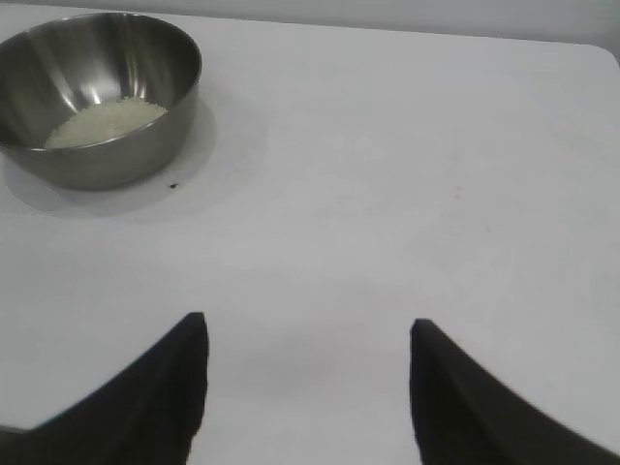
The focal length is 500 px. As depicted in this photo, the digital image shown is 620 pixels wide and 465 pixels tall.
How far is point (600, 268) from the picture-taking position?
374 mm

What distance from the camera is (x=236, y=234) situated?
39.3cm

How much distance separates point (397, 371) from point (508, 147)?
240mm

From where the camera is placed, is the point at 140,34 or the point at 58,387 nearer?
the point at 58,387

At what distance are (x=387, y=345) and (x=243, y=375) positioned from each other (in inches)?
3.88

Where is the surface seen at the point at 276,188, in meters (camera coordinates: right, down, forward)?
(-0.031, -0.028, 0.423)

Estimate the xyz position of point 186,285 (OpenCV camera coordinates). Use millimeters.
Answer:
(-93, 47, 366)

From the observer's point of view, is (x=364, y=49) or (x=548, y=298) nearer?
(x=548, y=298)

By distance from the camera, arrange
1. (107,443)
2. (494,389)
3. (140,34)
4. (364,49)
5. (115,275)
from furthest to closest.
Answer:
(364,49)
(140,34)
(115,275)
(494,389)
(107,443)

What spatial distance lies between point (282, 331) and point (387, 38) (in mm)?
379

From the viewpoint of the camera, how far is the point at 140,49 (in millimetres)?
463

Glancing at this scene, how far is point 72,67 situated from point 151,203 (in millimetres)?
161

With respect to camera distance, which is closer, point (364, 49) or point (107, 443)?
point (107, 443)

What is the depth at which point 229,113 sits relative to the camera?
485 millimetres

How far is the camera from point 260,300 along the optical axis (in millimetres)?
357

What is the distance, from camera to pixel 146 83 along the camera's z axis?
476 mm

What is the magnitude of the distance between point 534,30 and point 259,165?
0.366m

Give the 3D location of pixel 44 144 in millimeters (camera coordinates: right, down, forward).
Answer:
(-239, -68, 446)

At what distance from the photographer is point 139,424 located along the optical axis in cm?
7.5

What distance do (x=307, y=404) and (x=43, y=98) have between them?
0.353m

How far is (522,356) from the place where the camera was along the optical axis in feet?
1.093

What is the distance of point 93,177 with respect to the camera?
15.45 inches

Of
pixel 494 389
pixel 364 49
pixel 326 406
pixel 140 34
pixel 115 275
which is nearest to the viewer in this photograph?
pixel 494 389
